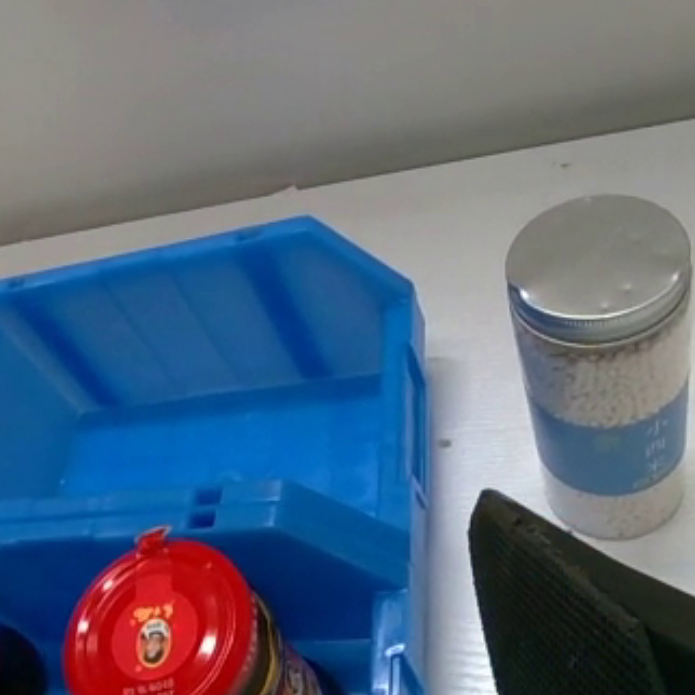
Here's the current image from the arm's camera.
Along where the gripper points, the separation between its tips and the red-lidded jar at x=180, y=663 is two centimetres.
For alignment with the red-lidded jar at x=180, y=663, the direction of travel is left.
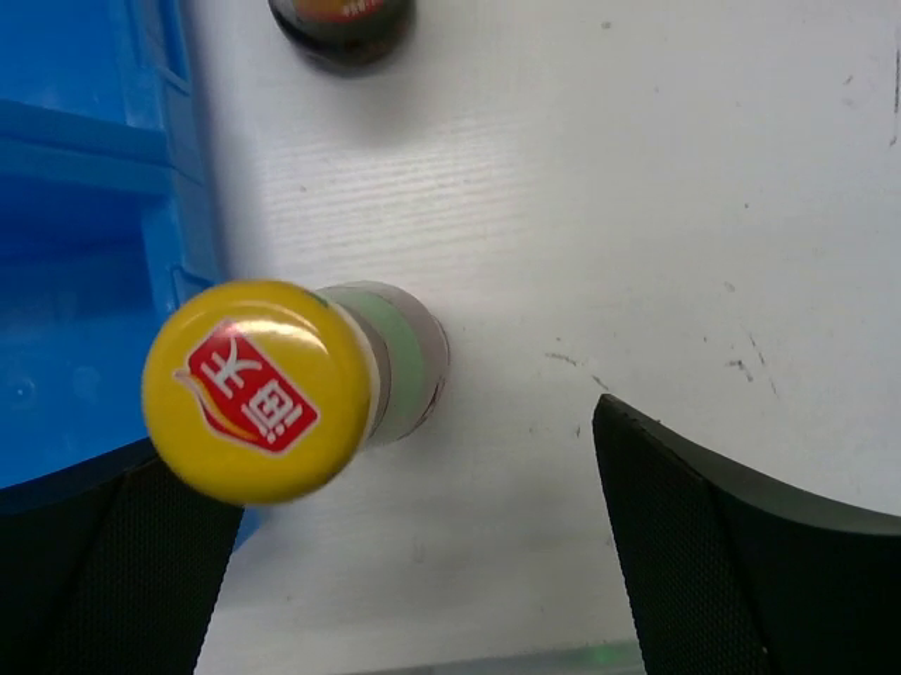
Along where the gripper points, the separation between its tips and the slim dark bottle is sixteen centimetres.
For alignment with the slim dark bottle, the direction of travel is left.
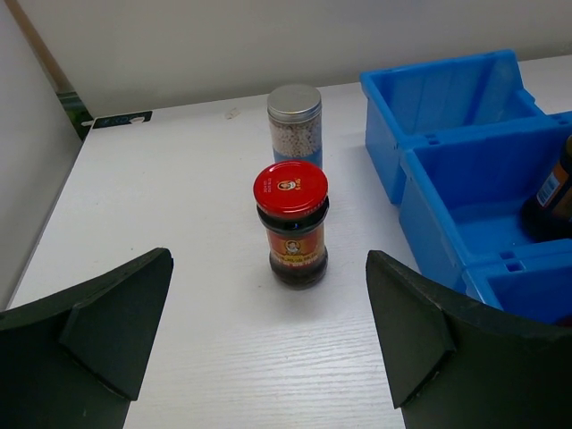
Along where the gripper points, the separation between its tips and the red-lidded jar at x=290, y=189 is thirteen centimetres.
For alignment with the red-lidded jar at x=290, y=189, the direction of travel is right.
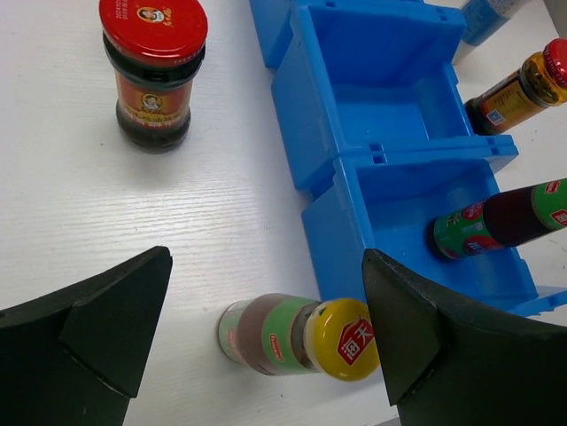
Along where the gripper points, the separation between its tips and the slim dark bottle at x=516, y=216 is eleven centimetres.
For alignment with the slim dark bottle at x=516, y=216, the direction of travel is right.
